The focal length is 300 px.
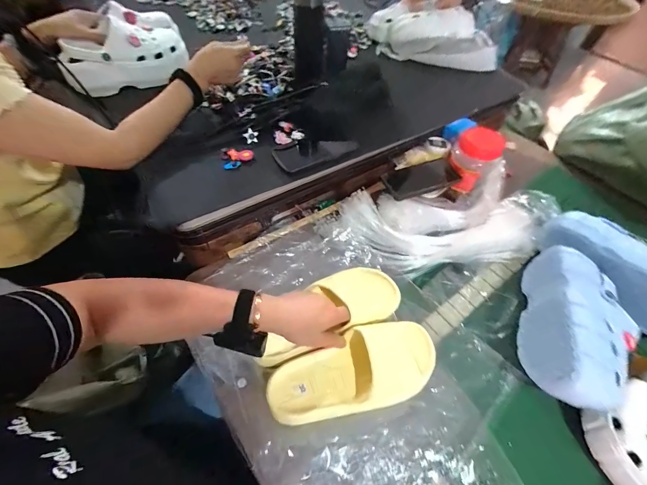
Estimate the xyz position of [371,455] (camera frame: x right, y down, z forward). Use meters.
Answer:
(0.063, 0.277, 0.393)

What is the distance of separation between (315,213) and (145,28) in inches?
22.12

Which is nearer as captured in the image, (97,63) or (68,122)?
(68,122)

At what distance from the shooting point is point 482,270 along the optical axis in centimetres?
57.2

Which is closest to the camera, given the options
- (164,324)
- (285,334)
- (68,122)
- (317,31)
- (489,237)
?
(164,324)

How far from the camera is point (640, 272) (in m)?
0.474

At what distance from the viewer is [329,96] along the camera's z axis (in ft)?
2.115

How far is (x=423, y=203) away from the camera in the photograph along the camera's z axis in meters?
0.620

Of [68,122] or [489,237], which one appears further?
[489,237]

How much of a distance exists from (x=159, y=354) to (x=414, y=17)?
1.054 meters

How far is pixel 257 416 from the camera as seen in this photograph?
0.426 meters

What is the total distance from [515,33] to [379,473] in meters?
2.722

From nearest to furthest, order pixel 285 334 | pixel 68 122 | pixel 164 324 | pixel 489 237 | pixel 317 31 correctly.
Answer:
1. pixel 164 324
2. pixel 285 334
3. pixel 68 122
4. pixel 489 237
5. pixel 317 31

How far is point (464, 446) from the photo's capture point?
0.401m

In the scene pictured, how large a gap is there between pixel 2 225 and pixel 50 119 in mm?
264

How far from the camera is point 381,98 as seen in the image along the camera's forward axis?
733 mm

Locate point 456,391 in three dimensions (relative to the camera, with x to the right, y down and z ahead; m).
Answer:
(0.194, 0.216, 0.438)

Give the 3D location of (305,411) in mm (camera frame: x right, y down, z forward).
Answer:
(-24, 227, 406)

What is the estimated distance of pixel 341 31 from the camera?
2.320ft

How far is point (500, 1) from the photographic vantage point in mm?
1920

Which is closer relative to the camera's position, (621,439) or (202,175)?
(621,439)

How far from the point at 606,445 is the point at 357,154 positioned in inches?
22.64

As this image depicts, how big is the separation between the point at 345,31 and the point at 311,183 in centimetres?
41.3
